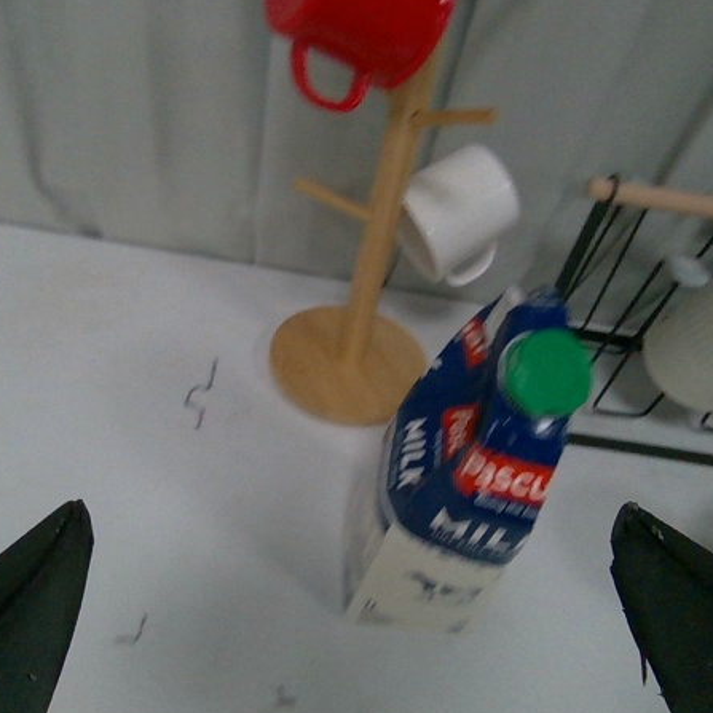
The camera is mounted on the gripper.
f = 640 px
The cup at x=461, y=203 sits 40.2 cm from the camera.
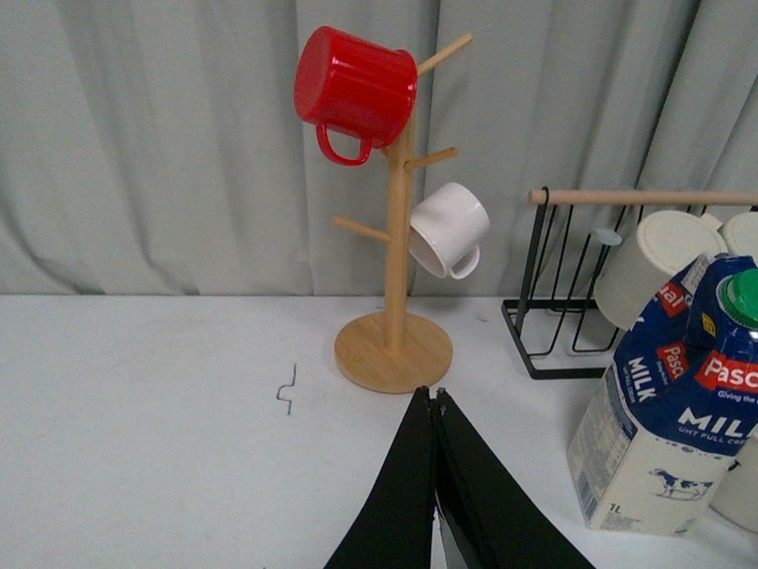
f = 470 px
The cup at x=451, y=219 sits 43.7 cm from the camera.
